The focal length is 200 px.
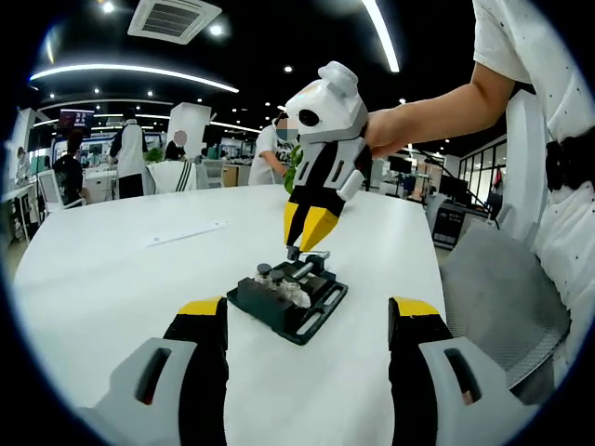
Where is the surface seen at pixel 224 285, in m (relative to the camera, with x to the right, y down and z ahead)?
(-0.131, 0.114, 0.295)

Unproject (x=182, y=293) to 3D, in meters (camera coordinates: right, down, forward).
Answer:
(-0.187, 0.118, 0.247)

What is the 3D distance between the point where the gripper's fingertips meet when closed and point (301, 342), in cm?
12.3

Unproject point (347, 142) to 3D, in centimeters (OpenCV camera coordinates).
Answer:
(4.8, -8.2, 20.1)

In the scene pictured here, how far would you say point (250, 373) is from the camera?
14.9 centimetres

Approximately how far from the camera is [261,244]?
48.1 centimetres

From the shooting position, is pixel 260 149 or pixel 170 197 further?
pixel 260 149

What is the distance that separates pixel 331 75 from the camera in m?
0.159

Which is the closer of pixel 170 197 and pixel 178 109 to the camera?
pixel 170 197

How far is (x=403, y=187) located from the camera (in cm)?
396.0

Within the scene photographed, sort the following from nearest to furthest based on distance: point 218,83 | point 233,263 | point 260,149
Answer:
point 233,263 < point 260,149 < point 218,83

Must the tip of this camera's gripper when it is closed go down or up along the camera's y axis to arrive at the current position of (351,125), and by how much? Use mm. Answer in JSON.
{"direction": "up", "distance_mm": 151}

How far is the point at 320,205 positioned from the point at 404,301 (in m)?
0.128

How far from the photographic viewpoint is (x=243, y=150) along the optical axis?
5.175 m

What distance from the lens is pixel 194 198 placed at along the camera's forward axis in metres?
0.861

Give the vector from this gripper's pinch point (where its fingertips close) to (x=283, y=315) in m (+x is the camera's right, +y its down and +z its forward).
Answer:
(-0.026, 0.054, 0.090)

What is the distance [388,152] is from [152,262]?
0.455m

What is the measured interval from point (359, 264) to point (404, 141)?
299 mm

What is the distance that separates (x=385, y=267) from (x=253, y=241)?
336mm

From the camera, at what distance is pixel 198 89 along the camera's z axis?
313.5 cm

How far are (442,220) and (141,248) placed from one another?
10.744ft

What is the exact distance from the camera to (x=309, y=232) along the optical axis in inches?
7.76

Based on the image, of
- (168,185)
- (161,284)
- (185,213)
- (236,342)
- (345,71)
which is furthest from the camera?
(168,185)

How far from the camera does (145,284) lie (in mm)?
234

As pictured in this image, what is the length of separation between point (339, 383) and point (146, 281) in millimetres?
327

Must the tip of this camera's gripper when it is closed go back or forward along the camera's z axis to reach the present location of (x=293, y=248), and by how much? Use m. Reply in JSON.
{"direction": "forward", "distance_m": 0.094}
